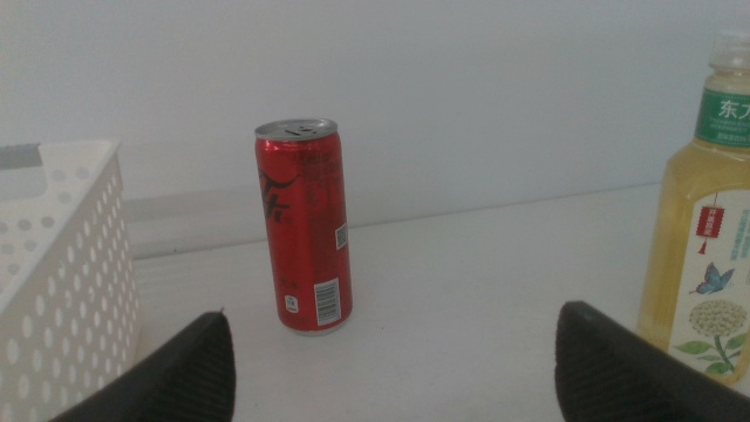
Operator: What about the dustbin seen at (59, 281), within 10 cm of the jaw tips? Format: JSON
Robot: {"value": false}
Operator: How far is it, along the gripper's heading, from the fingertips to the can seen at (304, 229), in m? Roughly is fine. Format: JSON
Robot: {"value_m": 0.21}
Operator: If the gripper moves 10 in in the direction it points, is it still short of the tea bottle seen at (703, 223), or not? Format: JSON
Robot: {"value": false}
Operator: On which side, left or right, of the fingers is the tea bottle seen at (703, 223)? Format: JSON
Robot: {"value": "right"}
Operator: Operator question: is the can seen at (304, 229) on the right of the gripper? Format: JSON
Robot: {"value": false}
